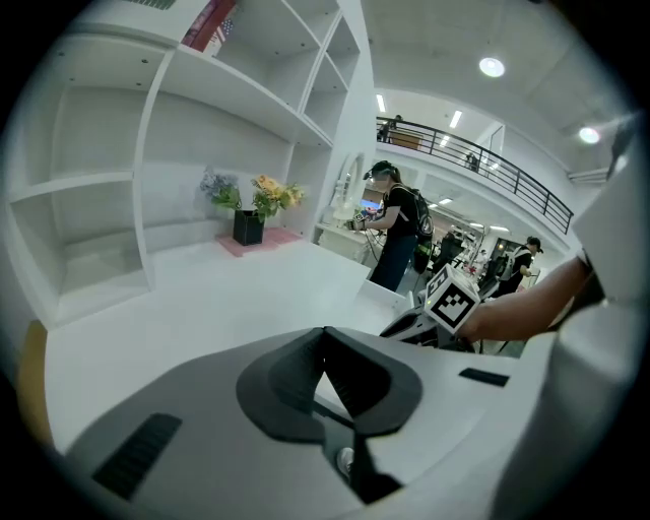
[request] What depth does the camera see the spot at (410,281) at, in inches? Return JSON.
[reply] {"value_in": 106.9}
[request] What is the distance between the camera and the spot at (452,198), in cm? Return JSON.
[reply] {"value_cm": 340.8}
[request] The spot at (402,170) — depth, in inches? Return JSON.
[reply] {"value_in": 136.3}
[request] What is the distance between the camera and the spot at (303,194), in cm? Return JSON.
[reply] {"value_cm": 55.6}
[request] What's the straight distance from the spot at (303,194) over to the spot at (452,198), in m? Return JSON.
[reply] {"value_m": 4.895}
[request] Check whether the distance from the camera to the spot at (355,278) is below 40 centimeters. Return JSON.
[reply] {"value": false}
